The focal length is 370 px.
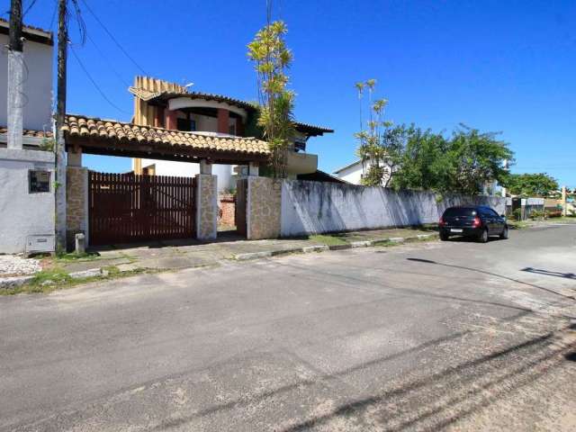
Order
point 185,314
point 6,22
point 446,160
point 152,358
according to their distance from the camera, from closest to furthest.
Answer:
point 152,358, point 185,314, point 6,22, point 446,160

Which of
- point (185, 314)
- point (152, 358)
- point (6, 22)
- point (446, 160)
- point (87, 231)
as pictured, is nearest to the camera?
point (152, 358)

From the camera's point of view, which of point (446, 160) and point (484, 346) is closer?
point (484, 346)

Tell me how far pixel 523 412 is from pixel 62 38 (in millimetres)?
12052

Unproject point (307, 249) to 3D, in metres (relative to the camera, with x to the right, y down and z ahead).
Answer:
(0.64, 1.12, 12.38)

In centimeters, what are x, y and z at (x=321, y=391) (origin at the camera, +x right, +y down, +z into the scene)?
(30, 154, 329)

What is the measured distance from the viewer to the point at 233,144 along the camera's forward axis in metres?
13.8

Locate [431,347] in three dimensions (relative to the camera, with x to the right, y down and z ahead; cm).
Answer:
(165, 152, 429)

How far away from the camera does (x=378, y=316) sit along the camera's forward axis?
213 inches

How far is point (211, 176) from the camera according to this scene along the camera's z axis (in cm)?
1314

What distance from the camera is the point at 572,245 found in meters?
15.7

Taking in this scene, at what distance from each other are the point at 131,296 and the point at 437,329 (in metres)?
4.93

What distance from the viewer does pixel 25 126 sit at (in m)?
14.9

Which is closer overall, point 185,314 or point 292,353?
point 292,353

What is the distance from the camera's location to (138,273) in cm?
835

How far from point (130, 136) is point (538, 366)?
11.0 metres

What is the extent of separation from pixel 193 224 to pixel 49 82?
9.44 meters

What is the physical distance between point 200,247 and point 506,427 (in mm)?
9975

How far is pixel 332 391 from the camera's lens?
10.7 feet

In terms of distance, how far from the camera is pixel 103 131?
10820mm

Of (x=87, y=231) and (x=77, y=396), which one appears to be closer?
(x=77, y=396)

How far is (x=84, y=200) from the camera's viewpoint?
1081 cm

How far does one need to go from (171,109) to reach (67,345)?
18.3 metres
